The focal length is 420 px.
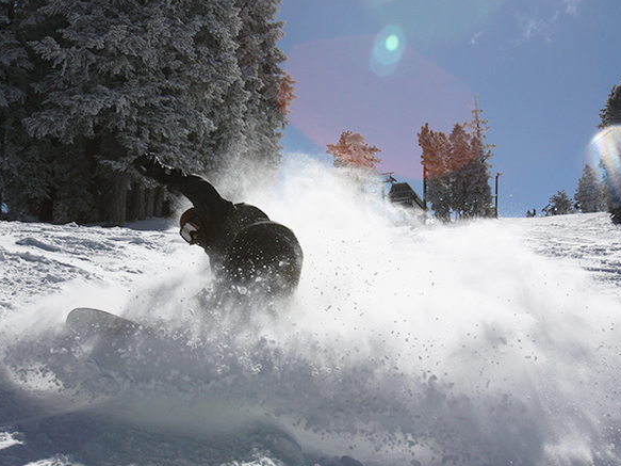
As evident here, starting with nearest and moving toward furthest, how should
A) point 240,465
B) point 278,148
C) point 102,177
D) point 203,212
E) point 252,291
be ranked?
point 240,465 → point 252,291 → point 203,212 → point 102,177 → point 278,148

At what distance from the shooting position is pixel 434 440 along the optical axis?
1969 mm

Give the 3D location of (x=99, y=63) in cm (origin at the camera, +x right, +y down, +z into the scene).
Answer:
(-671, -538, 1360)

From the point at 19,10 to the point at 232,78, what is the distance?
7.64 metres

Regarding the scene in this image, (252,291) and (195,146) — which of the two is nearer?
(252,291)

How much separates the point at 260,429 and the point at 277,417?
0.41 feet

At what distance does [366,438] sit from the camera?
199 cm

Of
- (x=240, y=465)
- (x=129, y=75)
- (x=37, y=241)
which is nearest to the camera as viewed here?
(x=240, y=465)

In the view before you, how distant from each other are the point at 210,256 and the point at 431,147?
45998mm

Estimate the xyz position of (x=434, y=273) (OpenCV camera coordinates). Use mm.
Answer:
(1538, 506, 5222)

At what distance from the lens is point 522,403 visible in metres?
2.17

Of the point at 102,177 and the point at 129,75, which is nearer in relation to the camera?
the point at 129,75

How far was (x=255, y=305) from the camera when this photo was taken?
117 inches

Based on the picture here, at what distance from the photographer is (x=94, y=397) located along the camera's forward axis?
2152 millimetres

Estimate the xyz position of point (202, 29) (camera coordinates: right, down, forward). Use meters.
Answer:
(-4.01, -7.57, 15.89)

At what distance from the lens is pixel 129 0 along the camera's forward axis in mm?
14340

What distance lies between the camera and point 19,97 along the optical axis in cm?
1437

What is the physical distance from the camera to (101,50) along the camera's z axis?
13925 mm

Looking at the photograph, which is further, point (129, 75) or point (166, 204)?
point (166, 204)

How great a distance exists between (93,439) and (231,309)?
4.09 ft

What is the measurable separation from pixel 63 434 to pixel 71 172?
54.0 ft

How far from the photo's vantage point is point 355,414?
2103mm

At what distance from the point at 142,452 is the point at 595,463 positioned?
1.95 m
